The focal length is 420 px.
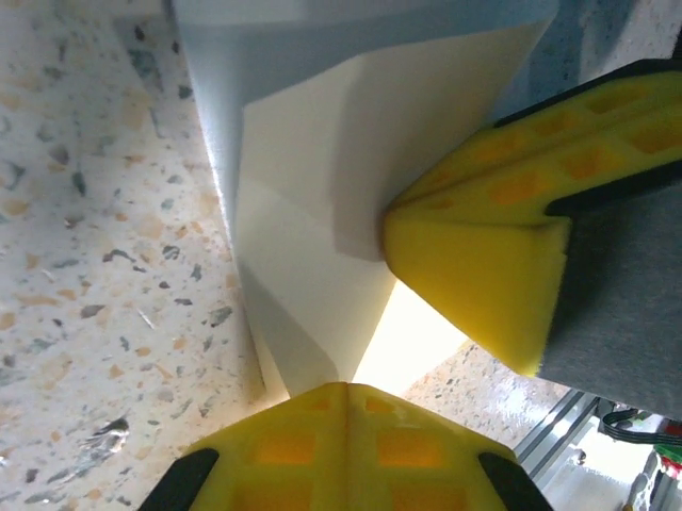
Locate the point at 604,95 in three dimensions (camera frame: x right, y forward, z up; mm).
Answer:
(56, 87, 34)

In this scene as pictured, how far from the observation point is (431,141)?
0.318 ft

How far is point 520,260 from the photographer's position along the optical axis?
6.7 centimetres

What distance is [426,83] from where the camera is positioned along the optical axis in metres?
0.09

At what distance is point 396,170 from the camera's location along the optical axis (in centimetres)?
9.2

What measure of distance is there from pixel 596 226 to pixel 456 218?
23 millimetres

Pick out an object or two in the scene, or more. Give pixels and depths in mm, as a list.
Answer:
- speckled tabletop (107, 213): 58 mm

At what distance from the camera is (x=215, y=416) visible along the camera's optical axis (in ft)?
0.26

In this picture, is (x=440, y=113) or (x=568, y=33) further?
(x=568, y=33)

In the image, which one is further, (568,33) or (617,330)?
(568,33)

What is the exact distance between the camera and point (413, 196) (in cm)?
9.1

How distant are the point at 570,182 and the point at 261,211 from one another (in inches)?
2.08

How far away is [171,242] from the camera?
0.07 meters

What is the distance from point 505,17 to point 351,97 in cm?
5.3

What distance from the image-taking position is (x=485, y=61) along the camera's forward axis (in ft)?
0.33

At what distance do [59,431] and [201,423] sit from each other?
0.94 inches

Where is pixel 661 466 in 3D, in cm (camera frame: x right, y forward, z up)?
(52.2, 67.0, -34.6)
